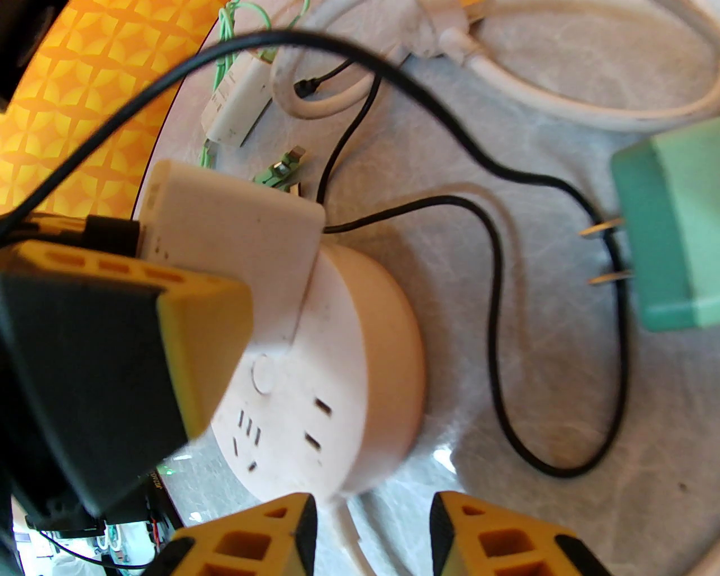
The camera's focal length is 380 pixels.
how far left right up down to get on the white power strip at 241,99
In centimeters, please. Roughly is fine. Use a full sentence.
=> The lateral and vertical move bringing the gripper in line with the white power strip at 241,99 is 7 centimetres to the left and 11 centimetres up.
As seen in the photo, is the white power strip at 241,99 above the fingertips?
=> Yes.
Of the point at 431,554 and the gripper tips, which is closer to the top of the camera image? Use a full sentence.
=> The gripper tips are nearer the top of the camera image than the point at 431,554.
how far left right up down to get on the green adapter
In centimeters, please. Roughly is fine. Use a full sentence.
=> The lateral and vertical move bringing the gripper in line with the green adapter is 6 centimetres to the right and 8 centimetres up.
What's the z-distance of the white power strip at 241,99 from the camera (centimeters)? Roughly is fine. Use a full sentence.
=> Along the camera's viewing axis, the white power strip at 241,99 is 19 centimetres out.
